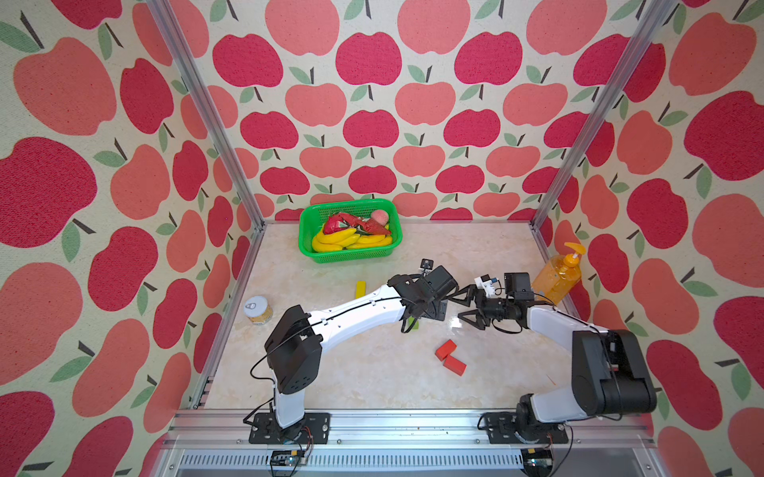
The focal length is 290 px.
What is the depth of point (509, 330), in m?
0.745
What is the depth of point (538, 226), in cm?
125.8
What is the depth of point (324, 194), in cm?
116.9
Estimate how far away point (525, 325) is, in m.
0.675
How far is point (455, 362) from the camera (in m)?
0.850
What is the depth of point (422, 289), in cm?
63.0
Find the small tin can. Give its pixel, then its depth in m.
(257, 308), 0.918 m
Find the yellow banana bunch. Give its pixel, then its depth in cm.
(341, 240), 106.4 cm
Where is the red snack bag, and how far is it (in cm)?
(343, 222), 110.0 cm
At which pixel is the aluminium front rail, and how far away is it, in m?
(608, 448), 0.781 m
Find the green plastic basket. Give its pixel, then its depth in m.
(314, 215), 1.153 m
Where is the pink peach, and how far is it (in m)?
(381, 216), 1.156 m
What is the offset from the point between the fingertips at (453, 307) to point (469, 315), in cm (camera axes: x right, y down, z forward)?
5.4, 2.7, 1.3
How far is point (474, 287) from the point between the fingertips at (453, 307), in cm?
10.5
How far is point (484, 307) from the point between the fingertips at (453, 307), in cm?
10.5
